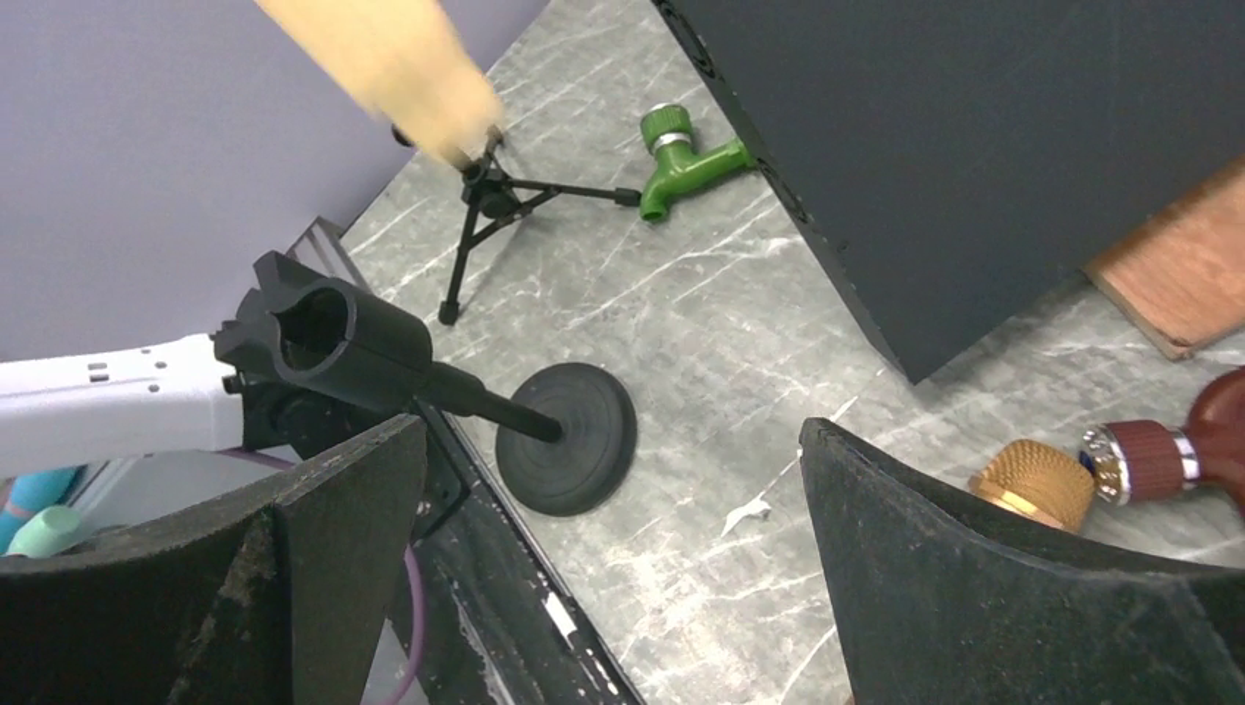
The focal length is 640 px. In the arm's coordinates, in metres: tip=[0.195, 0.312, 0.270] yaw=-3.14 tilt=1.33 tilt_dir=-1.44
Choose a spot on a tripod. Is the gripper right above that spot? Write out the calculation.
Tripod: pixel (491, 199)
Going straight down, the gripper lands at: (826, 552)
Offset right in the picture ≈ -0.209 m
Offset up in the picture ≈ 0.264 m
Picture right, in the arm's axes = (cos(yaw), sin(yaw)) = (cos(-3.14), sin(-3.14)) = (-1.000, -0.002)
Picture up, in the arm's axes = (-sin(yaw), cos(yaw)) = (0.002, -1.000)
Move = offset right × picture right + offset up × picture up = -0.209 × (-1.000, -0.002) + 0.264 × (0.002, -1.000) = (0.210, -0.264) m
Goal = tip + move = (0.195, 0.312) + (0.210, -0.264) = (0.405, 0.048) m
Length of the move = √(0.210² + (-0.264)²) = 0.337 m
Lined up (within 0.02 m)? 0.337 ≥ 0.02, so no
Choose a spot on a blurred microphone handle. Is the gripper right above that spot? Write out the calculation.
Blurred microphone handle: pixel (389, 66)
Going straight down, the gripper lands at: (826, 552)
Offset right in the picture ≈ -0.028 m
Offset up in the picture ≈ 0.073 m
Picture right, in the arm's axes = (cos(yaw), sin(yaw)) = (cos(-3.14), sin(-3.14)) = (-1.000, -0.002)
Picture up, in the arm's axes = (-sin(yaw), cos(yaw)) = (0.002, -1.000)
Move = offset right × picture right + offset up × picture up = -0.028 × (-1.000, -0.002) + 0.073 × (0.002, -1.000) = (0.028, -0.073) m
Goal = tip + move = (0.195, 0.312) + (0.028, -0.073) = (0.223, 0.239) m
Length of the move = √(0.028² + (-0.073)²) = 0.078 m
Lined up (within 0.02 m)? 0.078 ≥ 0.02, so no
